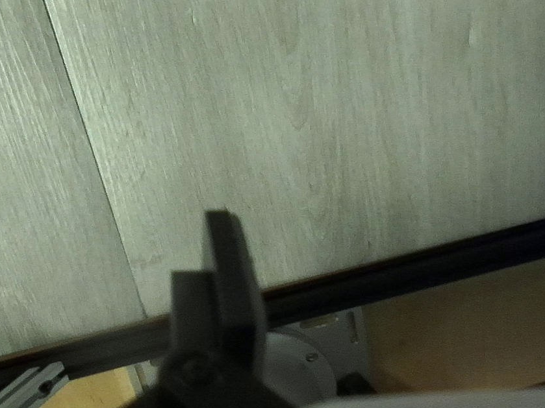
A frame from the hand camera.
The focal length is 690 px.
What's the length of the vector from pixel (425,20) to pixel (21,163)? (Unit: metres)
0.272

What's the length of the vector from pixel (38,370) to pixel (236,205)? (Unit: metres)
0.188

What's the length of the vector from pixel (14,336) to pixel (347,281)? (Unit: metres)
0.249

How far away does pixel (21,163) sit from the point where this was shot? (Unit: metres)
0.443

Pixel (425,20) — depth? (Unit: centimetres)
46.4

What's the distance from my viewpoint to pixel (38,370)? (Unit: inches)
19.2

